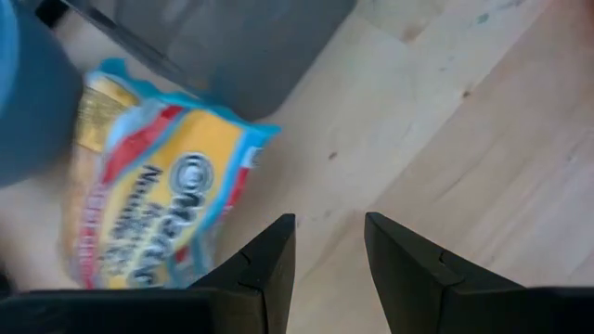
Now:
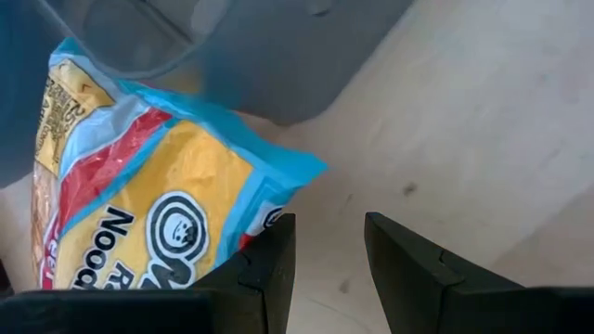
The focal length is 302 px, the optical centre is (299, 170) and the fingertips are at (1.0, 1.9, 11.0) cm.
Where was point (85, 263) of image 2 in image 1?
[127, 204]
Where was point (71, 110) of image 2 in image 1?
[112, 108]
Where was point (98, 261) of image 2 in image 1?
[136, 201]
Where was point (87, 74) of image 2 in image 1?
[120, 86]
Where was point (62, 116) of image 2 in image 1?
[105, 112]
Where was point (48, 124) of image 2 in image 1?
[89, 119]
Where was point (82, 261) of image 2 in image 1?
[124, 202]
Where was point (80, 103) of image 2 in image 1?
[119, 102]
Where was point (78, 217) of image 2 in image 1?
[122, 174]
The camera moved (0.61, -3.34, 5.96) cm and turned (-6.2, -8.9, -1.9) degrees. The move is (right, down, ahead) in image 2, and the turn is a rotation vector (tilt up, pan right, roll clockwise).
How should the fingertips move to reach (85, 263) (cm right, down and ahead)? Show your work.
Same point in image 1: (127, 204)
Lens distortion: small
With the camera's turn undone = (127, 204) rotated by (6.2, 8.9, 1.9) degrees = (185, 165)
Disparity in x = 185 - 85 = 100 px
Pixels from centre = 185 - 299 = -114 px
Depth = (focal length · move right - pixels from centre · move ahead) / disparity = (302 · 0.61 - (-114) · 5.96) / 100 = (184.22 - (-679.44)) / 100 = 863.66 / 100 = 8.6 cm
Right of the camera = (x - centre x) · depth / focal length = (85 - 299) · 8.6 / 302 = -6.1 cm
Down from the camera = (y - centre y) · depth / focal length = (263 - 170) · 8.6 / 302 = 2.6 cm
From the fingertips = (right, down, depth) - fingertips = (-6.1, 2.6, 8.6) - (1.0, 1.9, 11.0) = (-7.1, 0.7, -2.4) cm
If I closed now, would that point be between the fingertips? no
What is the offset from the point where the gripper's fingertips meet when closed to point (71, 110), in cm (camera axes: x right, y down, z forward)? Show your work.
Same point in image 1: (112, 108)
Lens distortion: small
With the camera's turn undone = (112, 108) rotated by (6.2, 8.9, 1.9) degrees = (170, 74)
Disparity in x = 170 - 71 = 99 px
Pixels from centre = 170 - 299 = -129 px
Depth = (focal length · move right - pixels from centre · move ahead) / disparity = (302 · 0.61 - (-129) · 5.96) / 99 = (184.22 - (-768.84)) / 99 = 953.06 / 99 = 9.6 cm
Right of the camera = (x - centre x) · depth / focal length = (71 - 299) · 9.6 / 302 = -7.2 cm
Down from the camera = (y - centre y) · depth / focal length = (110 - 170) · 9.6 / 302 = -1.9 cm
From the fingertips = (right, down, depth) - fingertips = (-7.2, -1.9, 9.6) - (1.0, 1.9, 11.0) = (-8.2, -3.8, -1.4) cm
If I closed now, would that point be between the fingertips? no
